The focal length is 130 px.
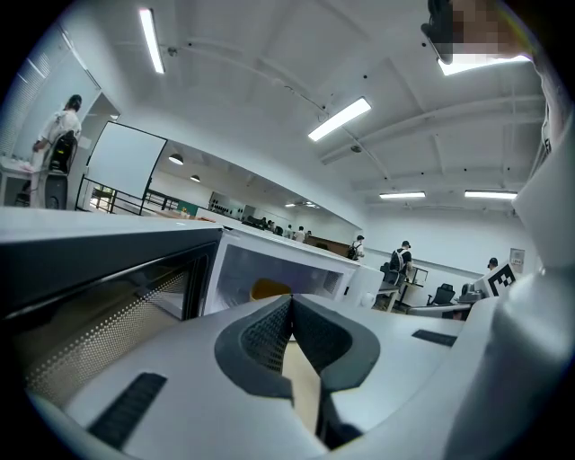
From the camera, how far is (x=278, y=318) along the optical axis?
0.085 m

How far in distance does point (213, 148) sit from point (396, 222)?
18.505 ft

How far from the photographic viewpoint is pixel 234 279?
1.468 feet

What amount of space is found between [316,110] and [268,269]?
2.906 metres

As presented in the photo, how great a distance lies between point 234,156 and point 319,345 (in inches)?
124.07

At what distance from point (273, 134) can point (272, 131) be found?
0.066 m

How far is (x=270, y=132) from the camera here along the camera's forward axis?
2.681 metres

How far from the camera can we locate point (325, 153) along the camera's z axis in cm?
318.9

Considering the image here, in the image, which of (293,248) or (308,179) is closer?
(293,248)

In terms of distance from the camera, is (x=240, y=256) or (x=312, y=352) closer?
(x=312, y=352)

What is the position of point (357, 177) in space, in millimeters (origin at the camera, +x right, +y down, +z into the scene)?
(2062, -1563, 3667)

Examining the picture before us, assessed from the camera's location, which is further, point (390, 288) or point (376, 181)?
point (376, 181)

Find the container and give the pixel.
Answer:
[269,288]

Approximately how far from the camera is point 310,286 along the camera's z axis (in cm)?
42.2

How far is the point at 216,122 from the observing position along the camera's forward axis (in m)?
2.166

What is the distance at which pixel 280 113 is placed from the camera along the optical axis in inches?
90.70

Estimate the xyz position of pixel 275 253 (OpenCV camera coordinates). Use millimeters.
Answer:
(-25, 47, 260)

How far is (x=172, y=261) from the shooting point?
93 mm
